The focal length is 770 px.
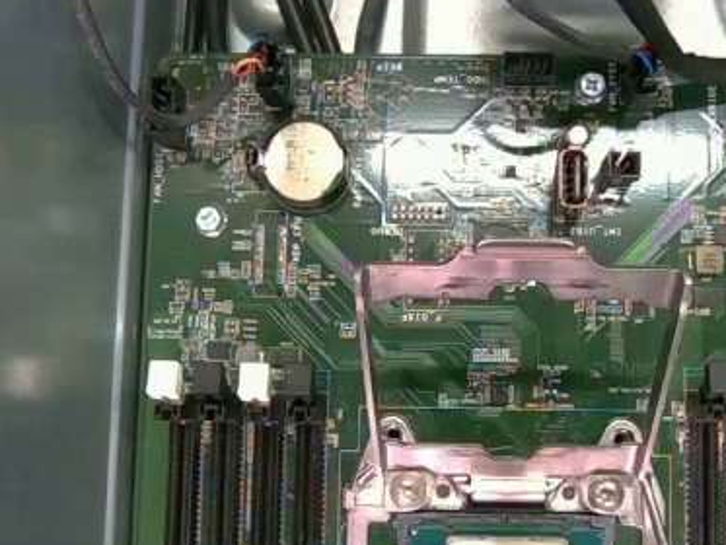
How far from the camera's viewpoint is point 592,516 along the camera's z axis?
0.171 meters

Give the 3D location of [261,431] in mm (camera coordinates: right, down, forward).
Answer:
(-24, 38, 185)

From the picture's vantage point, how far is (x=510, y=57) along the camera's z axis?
19.3 centimetres

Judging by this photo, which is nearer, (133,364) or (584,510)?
(584,510)

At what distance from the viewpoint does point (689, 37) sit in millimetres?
204

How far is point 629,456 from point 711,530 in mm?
26

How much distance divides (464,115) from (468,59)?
15mm

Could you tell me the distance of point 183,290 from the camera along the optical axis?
0.198 m

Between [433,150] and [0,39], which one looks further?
[433,150]

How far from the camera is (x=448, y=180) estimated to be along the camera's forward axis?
0.635 ft

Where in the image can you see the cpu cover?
(524, 265)

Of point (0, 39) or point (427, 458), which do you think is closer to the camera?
point (0, 39)

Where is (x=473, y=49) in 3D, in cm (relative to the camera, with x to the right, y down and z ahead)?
(3.1, -6.0, 21.2)

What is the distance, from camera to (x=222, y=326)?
0.642 feet

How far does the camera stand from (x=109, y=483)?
0.185m

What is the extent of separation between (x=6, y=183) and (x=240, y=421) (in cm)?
7.1

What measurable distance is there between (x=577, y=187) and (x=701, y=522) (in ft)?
0.278

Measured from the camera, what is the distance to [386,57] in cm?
20.1
